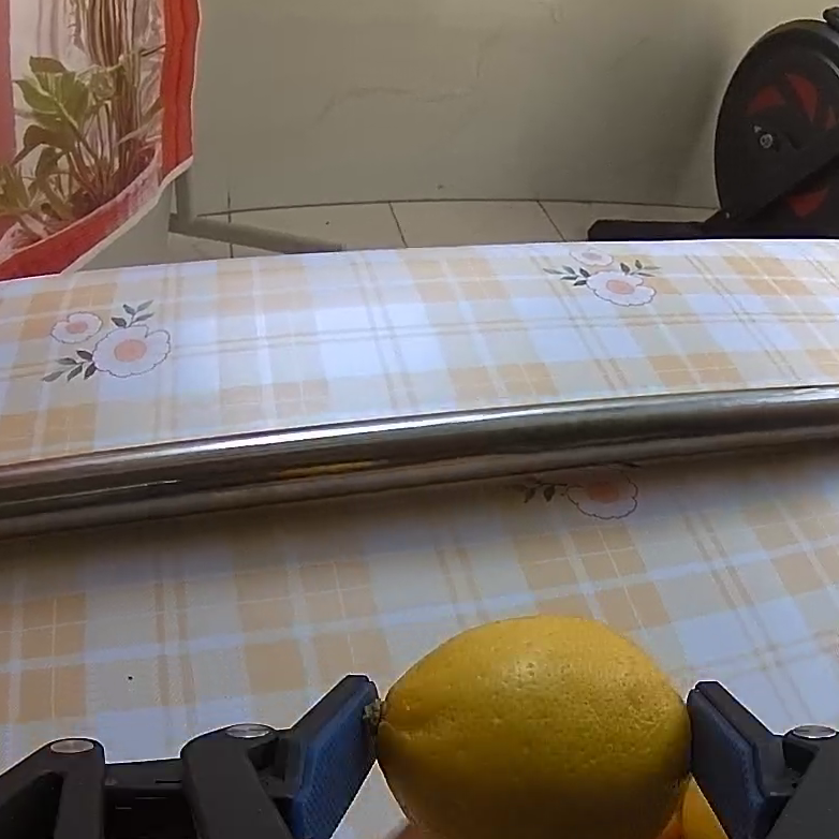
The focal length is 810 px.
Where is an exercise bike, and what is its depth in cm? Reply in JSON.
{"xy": [838, 140], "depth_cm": 106.9}
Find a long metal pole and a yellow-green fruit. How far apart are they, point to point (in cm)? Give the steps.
Long metal pole: at (432, 450), depth ≈ 30.5 cm
Yellow-green fruit: at (533, 745), depth ≈ 12.5 cm
Gap in the image plane ≈ 7.0 cm
Depth gap = 30.5 − 12.5 = 18.0 cm
Total distance = √(gap in the image plane² + depth gap²) = √(7.0² + 18.0²) = 19.3 cm
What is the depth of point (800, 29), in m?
1.111
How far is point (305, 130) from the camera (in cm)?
122.6
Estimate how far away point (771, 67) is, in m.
1.200
